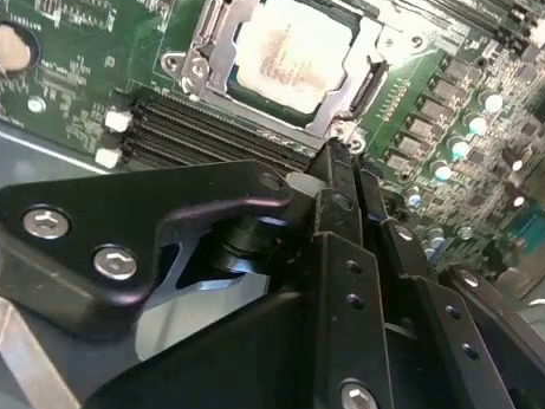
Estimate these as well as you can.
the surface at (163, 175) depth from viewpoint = 9.5 cm.
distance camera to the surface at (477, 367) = 7.7 cm.
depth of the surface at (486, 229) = 25.2 cm.
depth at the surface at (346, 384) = 6.4 cm.
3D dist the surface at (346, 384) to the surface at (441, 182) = 19.3 cm.
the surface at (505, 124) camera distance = 21.7 cm.
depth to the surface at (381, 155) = 23.1 cm.
